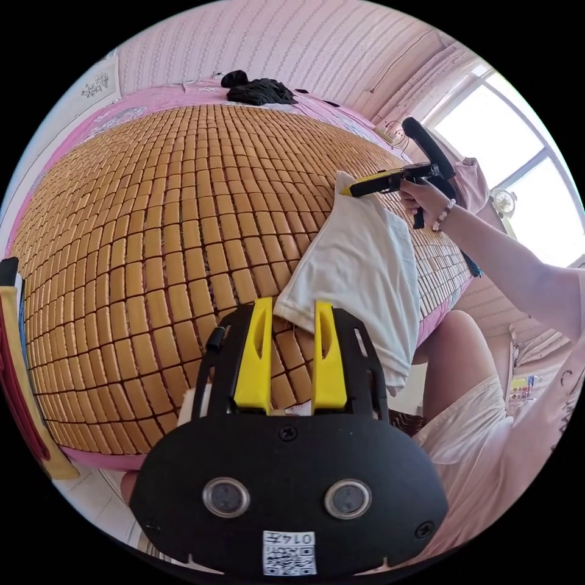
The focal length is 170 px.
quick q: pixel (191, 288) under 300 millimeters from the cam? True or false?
true

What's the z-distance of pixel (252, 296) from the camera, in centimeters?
I'd estimate 16.9 centimeters.

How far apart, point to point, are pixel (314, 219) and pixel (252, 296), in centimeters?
That's roughly 15.1 centimeters.

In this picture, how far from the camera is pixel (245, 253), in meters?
The camera is 0.181 meters from pixel (245, 253).

